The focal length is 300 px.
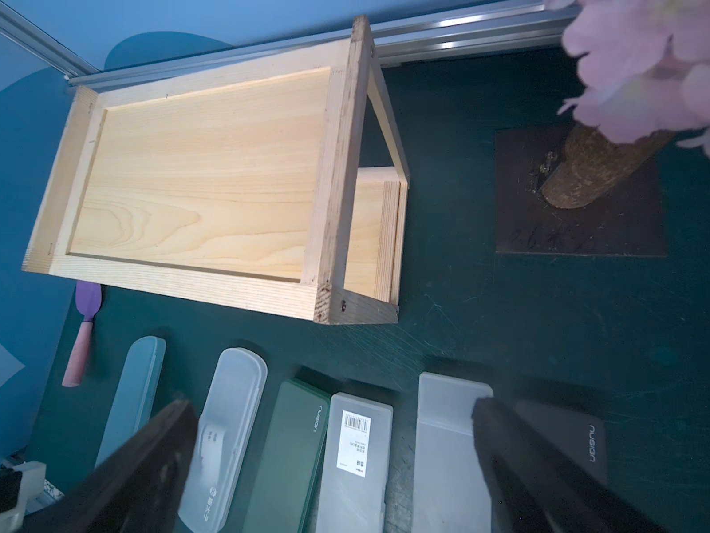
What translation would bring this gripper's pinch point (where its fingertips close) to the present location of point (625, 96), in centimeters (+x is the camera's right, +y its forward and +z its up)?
(9.4, 0.5, 9.8)

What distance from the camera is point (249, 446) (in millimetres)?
405

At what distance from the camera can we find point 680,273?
311 mm

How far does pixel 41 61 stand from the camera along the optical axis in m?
0.477

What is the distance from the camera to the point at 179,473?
0.085 metres

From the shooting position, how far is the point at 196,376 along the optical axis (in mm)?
446

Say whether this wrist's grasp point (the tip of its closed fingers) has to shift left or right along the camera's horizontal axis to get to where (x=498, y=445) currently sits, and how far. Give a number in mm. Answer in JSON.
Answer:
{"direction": "right", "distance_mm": 49}

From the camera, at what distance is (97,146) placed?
10.56 inches

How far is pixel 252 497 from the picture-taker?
36.4 cm

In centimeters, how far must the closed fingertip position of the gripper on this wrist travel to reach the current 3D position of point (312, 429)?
29.6

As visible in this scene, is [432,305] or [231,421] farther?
[231,421]

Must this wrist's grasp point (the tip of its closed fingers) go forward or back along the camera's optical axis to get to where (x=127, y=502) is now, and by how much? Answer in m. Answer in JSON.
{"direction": "back", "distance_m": 0.033}

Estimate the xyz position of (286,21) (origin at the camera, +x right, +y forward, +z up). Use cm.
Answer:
(-10.0, 41.3, 33.0)

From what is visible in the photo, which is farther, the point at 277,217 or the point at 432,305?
the point at 432,305

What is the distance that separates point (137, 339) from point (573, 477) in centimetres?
60.4

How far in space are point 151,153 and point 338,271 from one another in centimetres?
21.1

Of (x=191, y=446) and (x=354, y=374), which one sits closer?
(x=191, y=446)

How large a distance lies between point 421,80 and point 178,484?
1.560ft

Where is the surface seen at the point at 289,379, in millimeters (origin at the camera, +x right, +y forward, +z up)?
(-91, 404, -142)

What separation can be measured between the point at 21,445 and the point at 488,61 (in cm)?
102.2

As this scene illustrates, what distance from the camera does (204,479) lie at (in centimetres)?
39.6

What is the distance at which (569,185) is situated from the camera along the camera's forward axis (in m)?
0.297

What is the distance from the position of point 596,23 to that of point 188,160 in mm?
250

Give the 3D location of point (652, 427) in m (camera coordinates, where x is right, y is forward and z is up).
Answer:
(0.262, 0.298, -0.133)

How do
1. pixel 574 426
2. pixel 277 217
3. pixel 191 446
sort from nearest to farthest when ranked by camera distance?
pixel 191 446, pixel 277 217, pixel 574 426

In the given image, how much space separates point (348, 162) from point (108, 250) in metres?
0.224

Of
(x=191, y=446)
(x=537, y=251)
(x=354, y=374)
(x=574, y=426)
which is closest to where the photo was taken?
(x=191, y=446)
